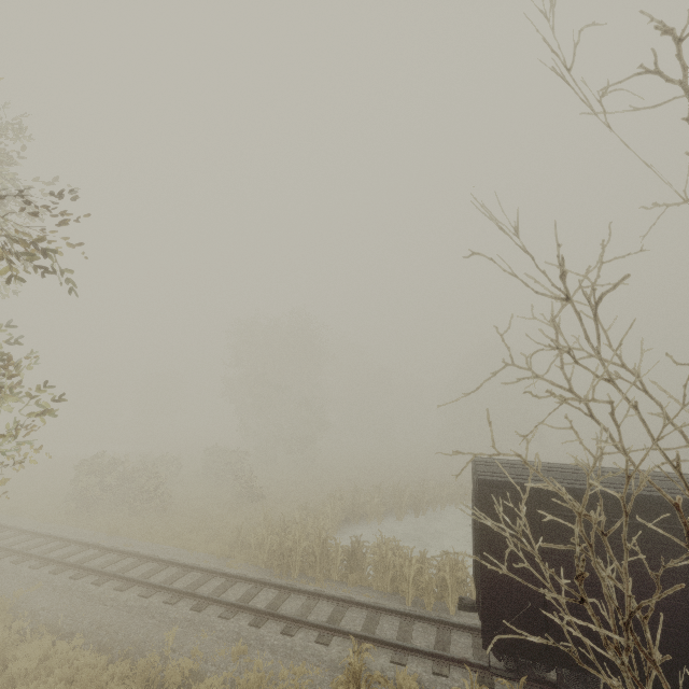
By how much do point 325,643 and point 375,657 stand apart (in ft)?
4.45

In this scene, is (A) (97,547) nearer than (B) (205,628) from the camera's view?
No

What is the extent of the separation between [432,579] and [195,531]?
481 inches

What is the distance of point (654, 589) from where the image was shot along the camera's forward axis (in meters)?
7.09

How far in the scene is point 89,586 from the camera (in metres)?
11.7

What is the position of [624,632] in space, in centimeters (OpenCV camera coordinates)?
(226, 232, 277)

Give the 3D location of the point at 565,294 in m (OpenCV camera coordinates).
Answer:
(1.91, -0.43, 2.97)

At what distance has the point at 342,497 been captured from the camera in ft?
71.0

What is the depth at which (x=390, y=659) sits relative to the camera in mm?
8891

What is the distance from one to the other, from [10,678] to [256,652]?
18.9 feet

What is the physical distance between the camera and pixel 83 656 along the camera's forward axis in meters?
9.23

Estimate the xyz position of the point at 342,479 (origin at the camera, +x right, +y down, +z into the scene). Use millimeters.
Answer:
(-145, 12127, 30922)

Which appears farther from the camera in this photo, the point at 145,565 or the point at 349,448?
the point at 349,448

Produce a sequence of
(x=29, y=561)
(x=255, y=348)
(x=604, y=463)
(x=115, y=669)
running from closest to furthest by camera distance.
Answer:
(x=115, y=669) → (x=29, y=561) → (x=255, y=348) → (x=604, y=463)

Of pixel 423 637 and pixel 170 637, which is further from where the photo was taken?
pixel 423 637

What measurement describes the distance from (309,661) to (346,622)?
5.72 ft

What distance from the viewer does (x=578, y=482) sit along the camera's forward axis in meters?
8.03

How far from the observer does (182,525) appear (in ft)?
61.0

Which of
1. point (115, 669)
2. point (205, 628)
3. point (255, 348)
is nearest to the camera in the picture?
point (115, 669)
